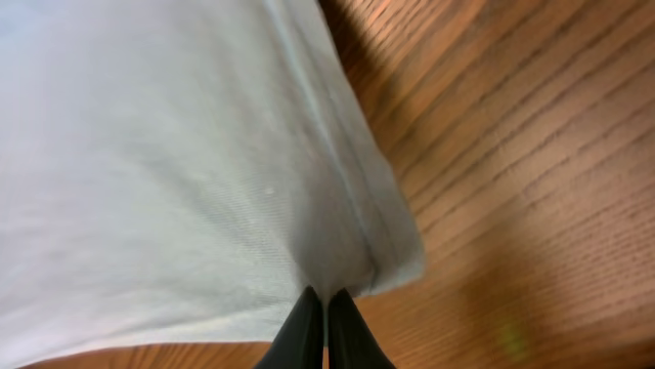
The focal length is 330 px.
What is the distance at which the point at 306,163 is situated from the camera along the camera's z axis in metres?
0.161

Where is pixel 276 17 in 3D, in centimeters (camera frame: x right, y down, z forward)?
(-1.9, -6.7, 13.4)

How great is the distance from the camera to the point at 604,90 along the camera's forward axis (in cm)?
11.9

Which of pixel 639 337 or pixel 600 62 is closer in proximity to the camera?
pixel 600 62

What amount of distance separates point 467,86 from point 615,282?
0.119 metres

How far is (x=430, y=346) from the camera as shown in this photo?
0.211m

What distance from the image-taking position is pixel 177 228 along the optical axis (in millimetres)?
206

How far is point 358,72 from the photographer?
5.53 inches

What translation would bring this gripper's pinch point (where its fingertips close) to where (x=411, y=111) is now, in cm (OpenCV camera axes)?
(3.8, -6.6, 4.8)

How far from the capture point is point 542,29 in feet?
0.380

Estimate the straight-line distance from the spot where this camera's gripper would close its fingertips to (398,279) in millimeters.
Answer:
103

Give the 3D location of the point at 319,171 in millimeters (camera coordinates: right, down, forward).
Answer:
(-2, -5, 159)

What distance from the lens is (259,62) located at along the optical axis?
0.474 ft

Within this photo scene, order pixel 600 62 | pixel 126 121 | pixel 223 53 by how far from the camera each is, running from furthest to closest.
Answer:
1. pixel 126 121
2. pixel 223 53
3. pixel 600 62

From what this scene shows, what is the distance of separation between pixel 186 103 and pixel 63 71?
7.3 centimetres

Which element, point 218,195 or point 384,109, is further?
point 218,195

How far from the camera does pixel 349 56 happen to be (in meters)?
0.138

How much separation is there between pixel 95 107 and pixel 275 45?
0.116m

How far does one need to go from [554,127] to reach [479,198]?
0.136 feet

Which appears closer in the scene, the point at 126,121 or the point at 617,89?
the point at 617,89

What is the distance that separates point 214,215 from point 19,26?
0.137m

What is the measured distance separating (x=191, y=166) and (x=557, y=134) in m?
0.177

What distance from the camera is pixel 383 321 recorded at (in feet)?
0.692

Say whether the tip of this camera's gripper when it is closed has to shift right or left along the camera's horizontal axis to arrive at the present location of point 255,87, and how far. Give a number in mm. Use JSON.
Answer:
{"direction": "left", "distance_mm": 32}

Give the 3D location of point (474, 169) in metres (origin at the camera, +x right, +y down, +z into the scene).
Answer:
(0.067, -0.006, 0.147)

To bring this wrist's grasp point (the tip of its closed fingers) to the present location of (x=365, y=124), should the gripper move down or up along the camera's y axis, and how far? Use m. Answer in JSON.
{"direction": "up", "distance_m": 0.061}

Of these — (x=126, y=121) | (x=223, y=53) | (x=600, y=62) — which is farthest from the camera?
(x=126, y=121)
